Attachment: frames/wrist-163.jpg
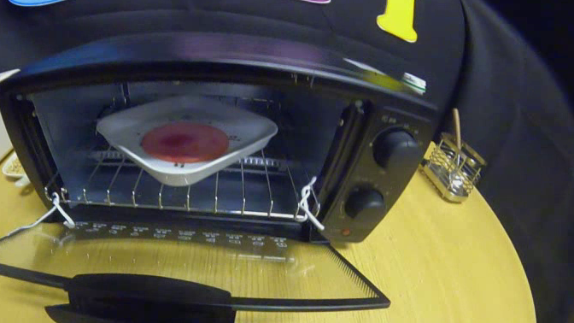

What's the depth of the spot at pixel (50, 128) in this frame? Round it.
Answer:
The depth is 0.17 m.
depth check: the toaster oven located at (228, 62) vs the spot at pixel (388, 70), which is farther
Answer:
The spot at pixel (388, 70).
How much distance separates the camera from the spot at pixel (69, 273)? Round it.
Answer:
That's 0.17 m.
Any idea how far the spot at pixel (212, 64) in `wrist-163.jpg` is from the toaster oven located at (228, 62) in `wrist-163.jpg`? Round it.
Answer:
I'd say 0.01 m.
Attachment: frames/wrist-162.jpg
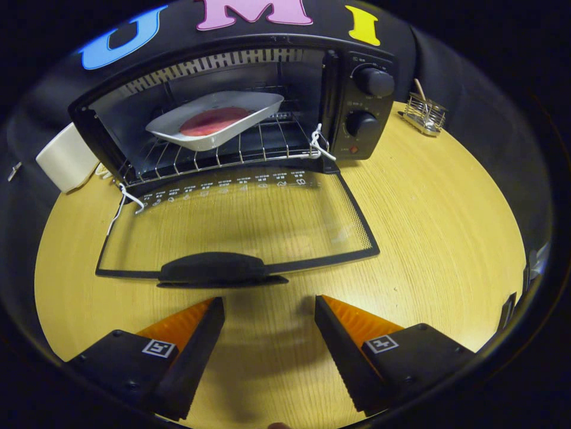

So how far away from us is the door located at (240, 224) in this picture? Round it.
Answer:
It's 0.20 m away.
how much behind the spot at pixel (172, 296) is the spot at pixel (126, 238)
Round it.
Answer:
The spot at pixel (126, 238) sits 0.03 m further back.
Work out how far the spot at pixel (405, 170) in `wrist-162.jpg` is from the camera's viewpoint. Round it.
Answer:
Around 0.26 m.
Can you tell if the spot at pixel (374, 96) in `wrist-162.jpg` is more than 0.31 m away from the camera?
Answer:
No
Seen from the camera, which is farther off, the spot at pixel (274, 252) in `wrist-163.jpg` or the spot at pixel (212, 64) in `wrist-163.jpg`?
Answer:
I think the spot at pixel (274, 252) in `wrist-163.jpg`.
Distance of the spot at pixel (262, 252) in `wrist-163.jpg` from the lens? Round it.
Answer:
I'd say 0.25 m.
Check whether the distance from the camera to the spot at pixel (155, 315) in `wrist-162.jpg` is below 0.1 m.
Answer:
No
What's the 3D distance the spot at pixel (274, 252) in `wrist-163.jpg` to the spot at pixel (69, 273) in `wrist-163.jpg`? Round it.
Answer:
Roughly 0.19 m.
